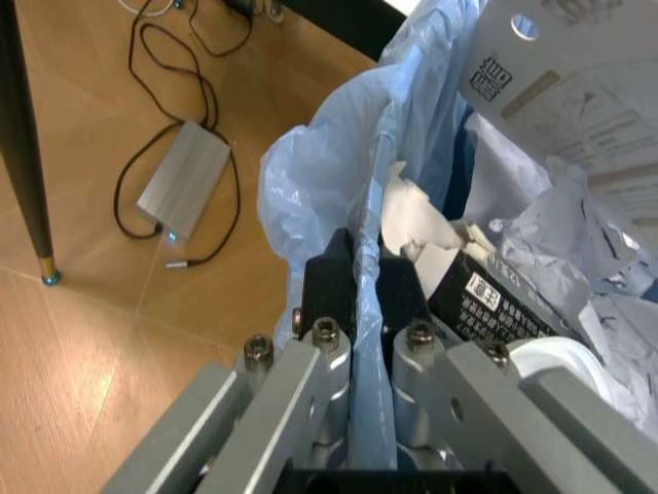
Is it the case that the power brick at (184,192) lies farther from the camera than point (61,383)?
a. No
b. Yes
b. Yes
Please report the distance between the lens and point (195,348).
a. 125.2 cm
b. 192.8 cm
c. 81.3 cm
c. 81.3 cm
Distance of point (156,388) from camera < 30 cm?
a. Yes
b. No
b. No
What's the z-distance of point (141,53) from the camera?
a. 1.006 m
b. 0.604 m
a. 1.006 m
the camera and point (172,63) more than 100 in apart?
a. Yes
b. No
b. No
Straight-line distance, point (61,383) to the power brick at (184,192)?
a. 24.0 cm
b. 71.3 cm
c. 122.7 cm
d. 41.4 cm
d. 41.4 cm
